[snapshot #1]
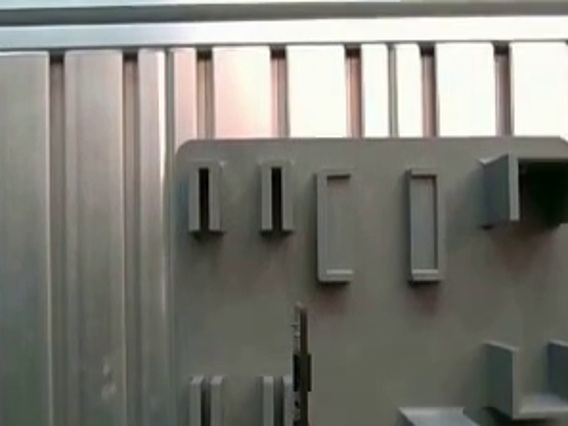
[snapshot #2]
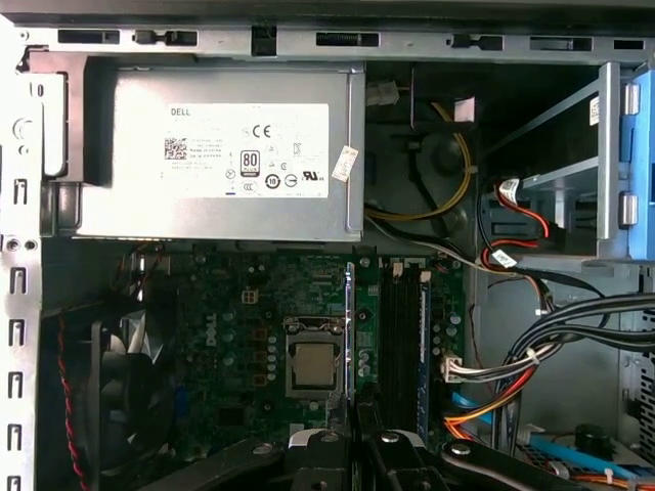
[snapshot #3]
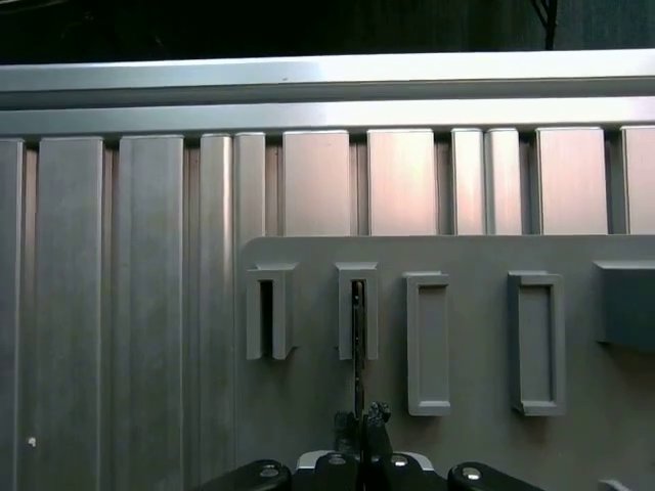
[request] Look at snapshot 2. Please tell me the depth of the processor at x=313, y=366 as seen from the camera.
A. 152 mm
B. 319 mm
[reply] B. 319 mm
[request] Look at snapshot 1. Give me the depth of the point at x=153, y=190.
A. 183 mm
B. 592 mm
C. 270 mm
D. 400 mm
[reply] D. 400 mm
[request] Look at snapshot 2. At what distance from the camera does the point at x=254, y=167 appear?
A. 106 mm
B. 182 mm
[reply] B. 182 mm
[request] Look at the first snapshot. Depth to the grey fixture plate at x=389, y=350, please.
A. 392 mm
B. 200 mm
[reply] A. 392 mm
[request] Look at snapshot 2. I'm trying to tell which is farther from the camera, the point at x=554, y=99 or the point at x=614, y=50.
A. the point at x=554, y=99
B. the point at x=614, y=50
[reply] A. the point at x=554, y=99
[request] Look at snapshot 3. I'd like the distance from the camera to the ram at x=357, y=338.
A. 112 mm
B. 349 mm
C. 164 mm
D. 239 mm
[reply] C. 164 mm
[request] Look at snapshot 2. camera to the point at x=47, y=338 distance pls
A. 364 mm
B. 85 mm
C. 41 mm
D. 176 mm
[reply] D. 176 mm
